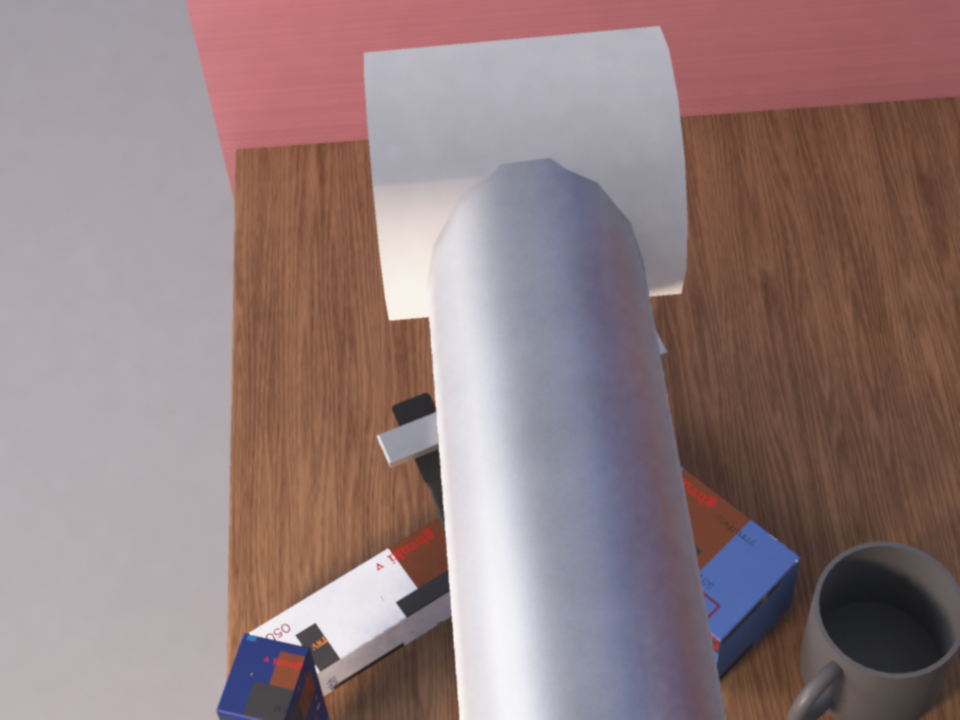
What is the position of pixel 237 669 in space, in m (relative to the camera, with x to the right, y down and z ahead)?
(-0.123, 0.157, 0.930)

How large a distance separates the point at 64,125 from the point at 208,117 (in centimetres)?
20.4

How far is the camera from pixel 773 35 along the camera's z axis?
131.1 centimetres

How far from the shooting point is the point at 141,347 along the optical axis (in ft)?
7.765

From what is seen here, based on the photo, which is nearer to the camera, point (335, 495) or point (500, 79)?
point (500, 79)

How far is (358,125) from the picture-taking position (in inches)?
53.69

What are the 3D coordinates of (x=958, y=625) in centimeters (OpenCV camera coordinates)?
(27.8, 15.4, 106.3)

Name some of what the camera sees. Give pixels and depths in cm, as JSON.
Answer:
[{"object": "mug", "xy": [881, 631], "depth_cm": 113.4}]

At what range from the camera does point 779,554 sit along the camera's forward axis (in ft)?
3.586

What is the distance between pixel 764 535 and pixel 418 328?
30.7cm

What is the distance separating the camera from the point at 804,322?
1.269 meters

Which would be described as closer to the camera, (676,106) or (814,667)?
(676,106)

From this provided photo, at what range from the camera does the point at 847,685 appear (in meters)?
1.064

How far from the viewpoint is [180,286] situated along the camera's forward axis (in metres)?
2.419

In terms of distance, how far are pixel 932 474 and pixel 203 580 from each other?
1175 mm

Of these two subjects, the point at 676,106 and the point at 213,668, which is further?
the point at 213,668

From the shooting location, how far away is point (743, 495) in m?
1.195

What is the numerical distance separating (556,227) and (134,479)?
5.772 feet
